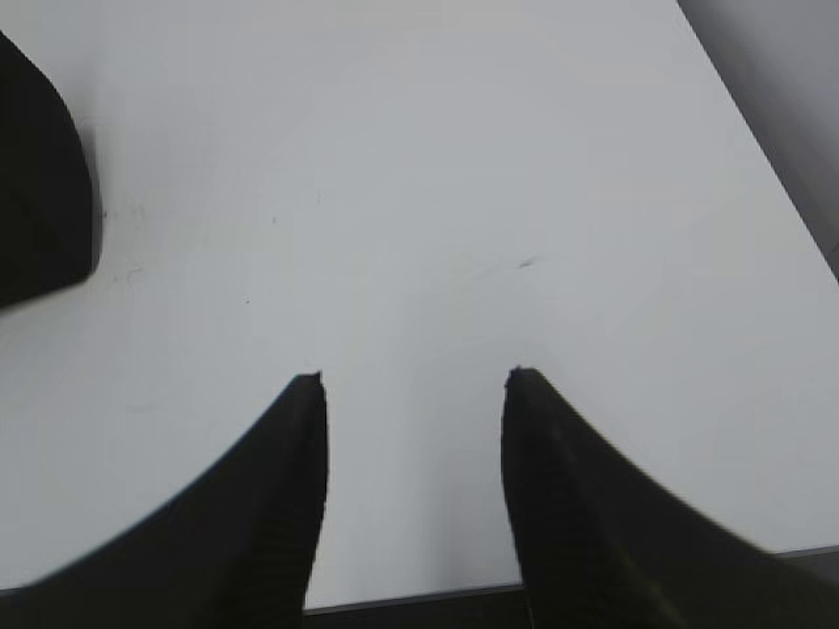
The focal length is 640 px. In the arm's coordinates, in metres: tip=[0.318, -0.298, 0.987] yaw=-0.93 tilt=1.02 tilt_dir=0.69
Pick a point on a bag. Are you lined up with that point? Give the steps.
Bag: at (39, 184)
Going straight down, the gripper lands at: (445, 597)
Error right in the picture ≈ -0.216 m
Error up in the picture ≈ 0.207 m
Picture right, in the arm's axes = (cos(yaw), sin(yaw)) = (cos(-0.93), sin(-0.93)) = (0.598, -0.802)
Picture up, in the arm's axes = (-sin(yaw), cos(yaw)) = (0.802, 0.598)
Move = error right × picture right + error up × picture up = -0.216 × (0.598, -0.802) + 0.207 × (0.802, 0.598) = (0.037, 0.297) m
New position = tip + move = (0.318, -0.298) + (0.037, 0.297) = (0.355, -0.001) m
Distance to move = √(0.037² + 0.297²) = 0.299 m
Lined up (within 0.02 m)? 0.299 ≥ 0.02, so no
